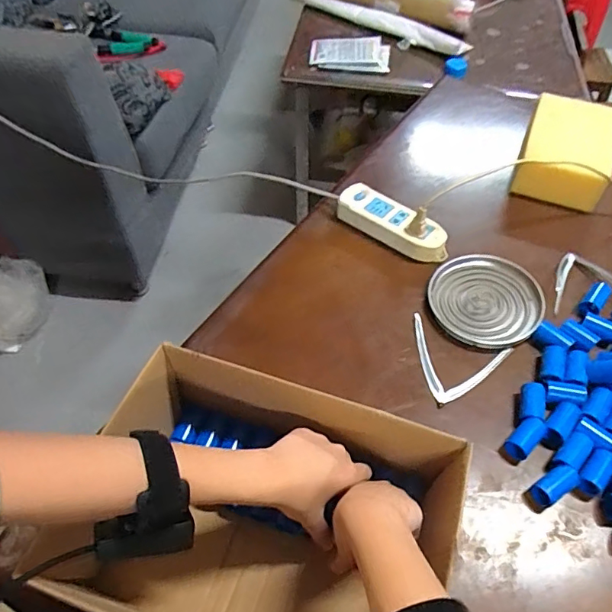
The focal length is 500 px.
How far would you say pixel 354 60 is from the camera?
55.62 inches

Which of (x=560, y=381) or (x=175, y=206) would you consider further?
(x=175, y=206)

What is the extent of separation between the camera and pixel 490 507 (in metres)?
0.491

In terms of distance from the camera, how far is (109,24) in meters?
1.643

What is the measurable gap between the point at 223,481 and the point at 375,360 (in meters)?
0.293

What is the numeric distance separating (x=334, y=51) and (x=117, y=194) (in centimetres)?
70.3

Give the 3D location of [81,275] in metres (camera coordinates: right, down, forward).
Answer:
(-0.645, -0.081, 1.483)

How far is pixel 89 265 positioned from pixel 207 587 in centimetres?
119.5

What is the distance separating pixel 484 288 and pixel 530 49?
3.710 ft

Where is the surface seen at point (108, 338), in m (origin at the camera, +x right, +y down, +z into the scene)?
(-0.584, 0.103, 1.508)

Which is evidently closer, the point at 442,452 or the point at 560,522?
the point at 442,452

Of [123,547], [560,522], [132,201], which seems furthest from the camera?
[132,201]

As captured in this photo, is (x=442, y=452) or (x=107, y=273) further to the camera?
(x=107, y=273)

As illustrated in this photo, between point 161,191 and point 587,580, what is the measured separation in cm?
145.2

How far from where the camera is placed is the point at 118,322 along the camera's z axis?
1530mm

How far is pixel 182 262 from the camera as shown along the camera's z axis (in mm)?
1659

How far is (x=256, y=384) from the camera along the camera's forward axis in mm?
455

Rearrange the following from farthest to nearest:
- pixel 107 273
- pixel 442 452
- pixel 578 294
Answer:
pixel 107 273, pixel 578 294, pixel 442 452

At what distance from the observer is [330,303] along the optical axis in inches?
25.80

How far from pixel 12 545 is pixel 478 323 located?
1.852 ft

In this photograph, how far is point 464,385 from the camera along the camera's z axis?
1.900 feet

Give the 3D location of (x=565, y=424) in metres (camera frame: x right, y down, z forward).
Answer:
(0.284, 0.131, 0.526)

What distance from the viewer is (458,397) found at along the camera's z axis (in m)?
0.568
